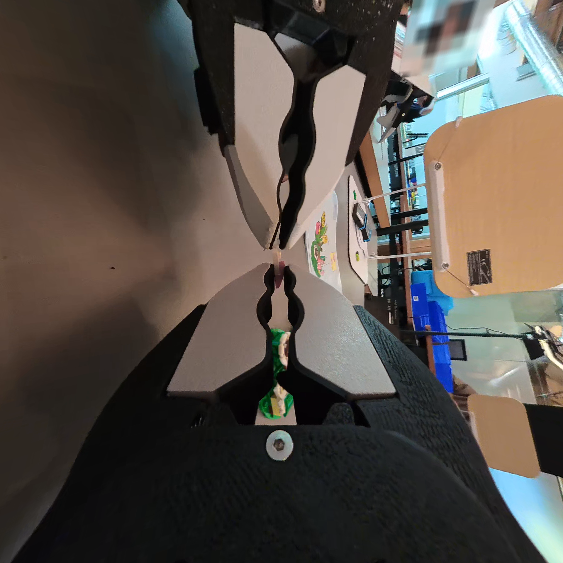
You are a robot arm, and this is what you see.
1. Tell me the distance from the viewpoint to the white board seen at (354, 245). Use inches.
20.2 in, roughly.
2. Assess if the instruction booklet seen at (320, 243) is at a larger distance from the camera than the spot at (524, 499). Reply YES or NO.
NO
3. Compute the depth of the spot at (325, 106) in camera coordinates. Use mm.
It's 112 mm away.
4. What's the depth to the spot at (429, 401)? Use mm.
It's roughly 62 mm from the lens.
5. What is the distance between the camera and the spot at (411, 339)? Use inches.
I'd estimate 69.3 in.
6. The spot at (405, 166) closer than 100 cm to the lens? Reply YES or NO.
NO
